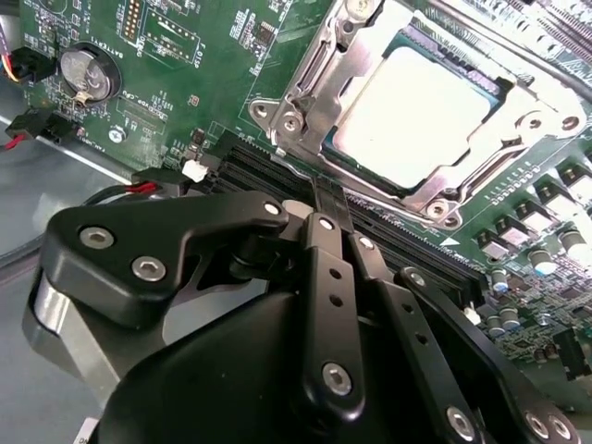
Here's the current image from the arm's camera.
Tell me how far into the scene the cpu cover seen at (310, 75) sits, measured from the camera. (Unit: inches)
4.9 inches, roughly.
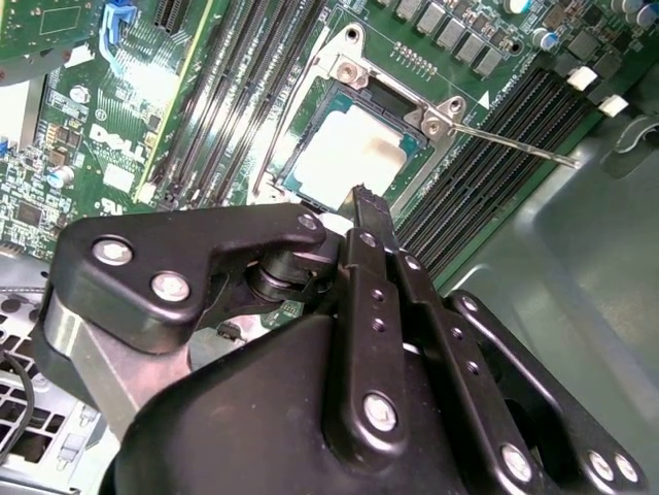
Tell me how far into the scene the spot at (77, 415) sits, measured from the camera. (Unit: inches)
9.5 inches, roughly.
